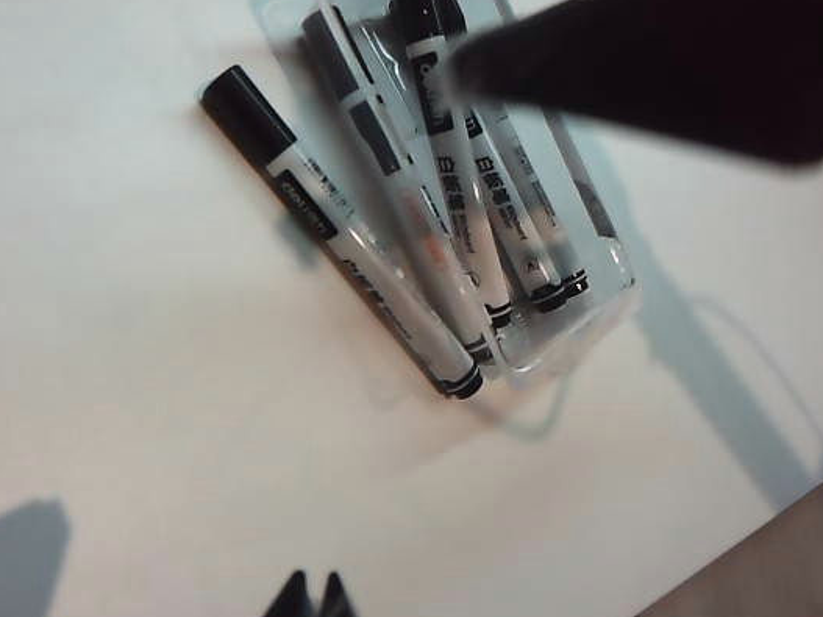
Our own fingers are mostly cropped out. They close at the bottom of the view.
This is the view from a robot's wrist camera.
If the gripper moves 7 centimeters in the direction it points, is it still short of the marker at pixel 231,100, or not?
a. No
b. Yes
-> b
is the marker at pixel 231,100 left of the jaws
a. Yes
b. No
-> a
